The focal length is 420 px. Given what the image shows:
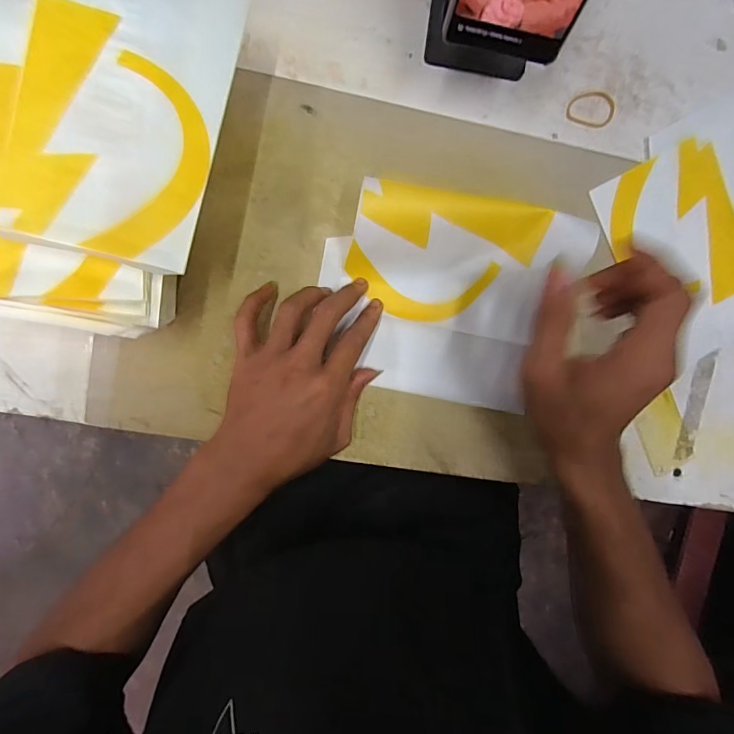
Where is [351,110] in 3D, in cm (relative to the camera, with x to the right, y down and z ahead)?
(-1.2, -19.4, 31.6)

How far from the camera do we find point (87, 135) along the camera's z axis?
245 millimetres

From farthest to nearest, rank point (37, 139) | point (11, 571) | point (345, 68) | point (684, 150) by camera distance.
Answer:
1. point (11, 571)
2. point (684, 150)
3. point (345, 68)
4. point (37, 139)

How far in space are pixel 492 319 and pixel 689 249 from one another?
187mm

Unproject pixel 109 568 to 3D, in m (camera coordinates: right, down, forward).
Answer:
(-0.179, 0.140, 0.290)

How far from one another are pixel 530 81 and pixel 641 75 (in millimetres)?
96

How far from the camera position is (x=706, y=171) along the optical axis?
1.146 feet

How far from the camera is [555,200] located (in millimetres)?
336

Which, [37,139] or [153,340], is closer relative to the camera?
[37,139]

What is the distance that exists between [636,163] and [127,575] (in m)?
0.497

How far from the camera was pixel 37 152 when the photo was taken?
0.803 feet

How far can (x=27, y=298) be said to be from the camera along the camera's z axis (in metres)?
0.262

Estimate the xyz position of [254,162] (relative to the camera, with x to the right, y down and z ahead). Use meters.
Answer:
(-0.084, -0.153, 0.312)

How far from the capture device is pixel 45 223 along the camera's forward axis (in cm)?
24.9

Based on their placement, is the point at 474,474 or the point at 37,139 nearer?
the point at 37,139

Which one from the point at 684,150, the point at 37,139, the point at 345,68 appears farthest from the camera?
the point at 684,150

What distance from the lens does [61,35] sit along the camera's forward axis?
0.240 metres

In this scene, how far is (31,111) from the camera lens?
24.2 centimetres

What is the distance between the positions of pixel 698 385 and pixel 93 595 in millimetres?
512

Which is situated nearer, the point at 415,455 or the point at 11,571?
the point at 415,455

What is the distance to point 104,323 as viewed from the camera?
26.5 centimetres

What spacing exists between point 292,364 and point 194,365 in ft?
0.313

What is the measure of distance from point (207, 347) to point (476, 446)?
23.5 cm
